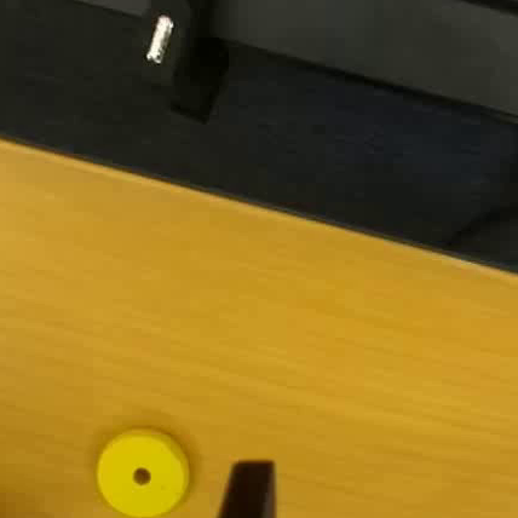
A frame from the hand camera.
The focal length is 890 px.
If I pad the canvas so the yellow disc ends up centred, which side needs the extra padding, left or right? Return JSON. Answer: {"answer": "left"}
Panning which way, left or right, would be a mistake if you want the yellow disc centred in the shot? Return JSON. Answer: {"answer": "right"}
